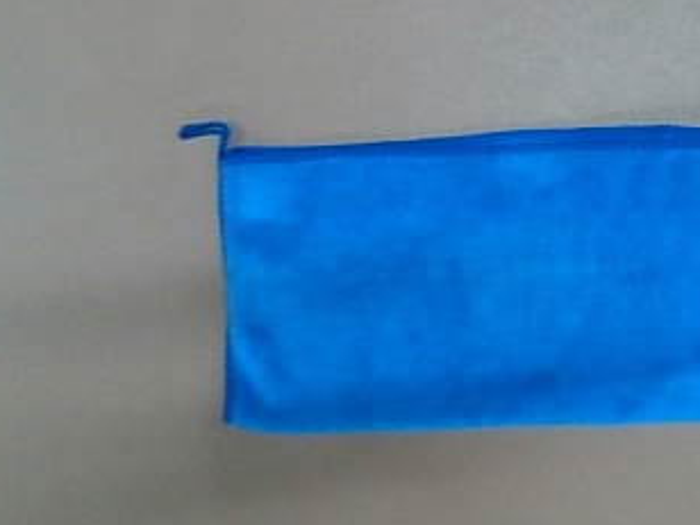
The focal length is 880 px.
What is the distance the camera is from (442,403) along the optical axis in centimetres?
45.7

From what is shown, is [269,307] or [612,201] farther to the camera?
[269,307]

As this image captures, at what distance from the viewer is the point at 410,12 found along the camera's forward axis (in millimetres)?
434

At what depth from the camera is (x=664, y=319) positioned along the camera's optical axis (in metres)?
0.430

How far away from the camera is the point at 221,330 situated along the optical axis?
47.3 cm

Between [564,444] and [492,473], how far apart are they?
0.041 metres

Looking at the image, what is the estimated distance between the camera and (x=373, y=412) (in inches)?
18.25

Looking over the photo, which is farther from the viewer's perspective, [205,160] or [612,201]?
[205,160]

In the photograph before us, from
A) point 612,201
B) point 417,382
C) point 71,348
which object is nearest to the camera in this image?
point 612,201

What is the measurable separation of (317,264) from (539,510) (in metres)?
0.173

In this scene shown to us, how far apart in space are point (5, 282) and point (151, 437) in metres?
0.110

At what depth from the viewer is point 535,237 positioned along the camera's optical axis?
0.437m

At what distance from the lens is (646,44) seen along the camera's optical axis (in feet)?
1.361

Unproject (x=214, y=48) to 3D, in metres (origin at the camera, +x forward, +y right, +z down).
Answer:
(0.453, -0.066, -0.107)

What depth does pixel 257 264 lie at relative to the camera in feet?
1.521

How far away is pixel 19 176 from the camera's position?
1.574 ft

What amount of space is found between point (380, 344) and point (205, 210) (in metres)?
0.113

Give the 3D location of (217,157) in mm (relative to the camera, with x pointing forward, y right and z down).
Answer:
(461, -66, -53)

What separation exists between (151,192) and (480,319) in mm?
180

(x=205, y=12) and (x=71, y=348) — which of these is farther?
(x=71, y=348)

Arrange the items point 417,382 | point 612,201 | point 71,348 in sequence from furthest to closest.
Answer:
point 71,348 > point 417,382 > point 612,201

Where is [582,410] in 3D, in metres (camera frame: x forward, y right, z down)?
(0.444, 0.120, 0.076)

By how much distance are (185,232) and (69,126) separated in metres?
0.080
